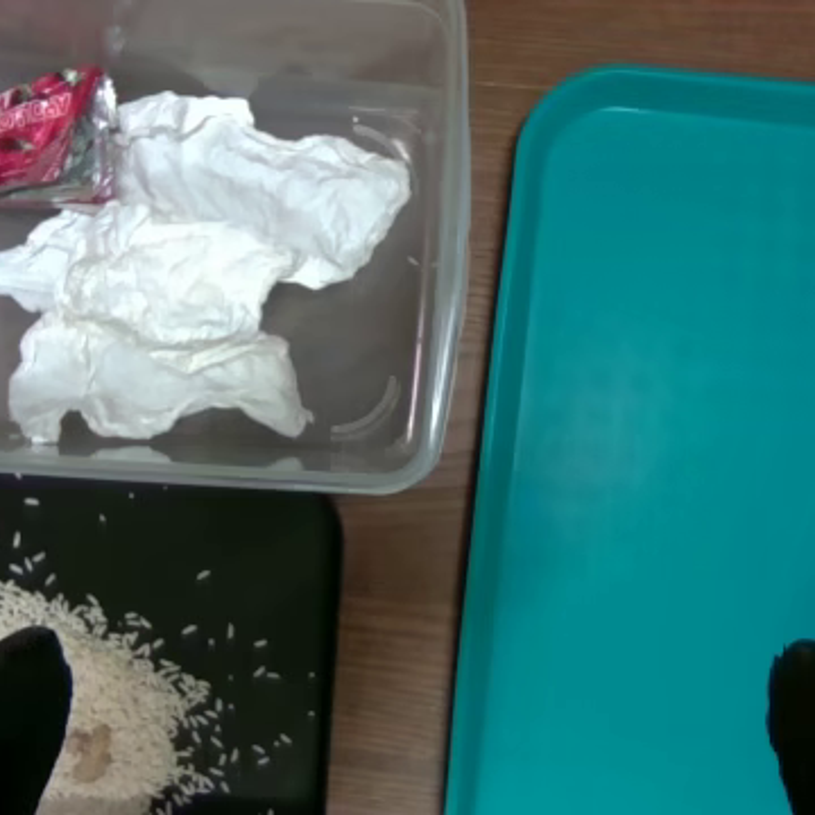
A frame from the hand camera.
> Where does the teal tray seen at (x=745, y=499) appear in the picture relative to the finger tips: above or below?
Above
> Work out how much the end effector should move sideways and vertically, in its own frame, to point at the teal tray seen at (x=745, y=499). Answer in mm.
Right: 153 mm, down: 119 mm
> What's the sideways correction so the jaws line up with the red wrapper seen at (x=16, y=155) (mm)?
Left: 177 mm
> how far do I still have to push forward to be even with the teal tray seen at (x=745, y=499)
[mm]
224 mm
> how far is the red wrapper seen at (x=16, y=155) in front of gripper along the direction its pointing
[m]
0.263 m
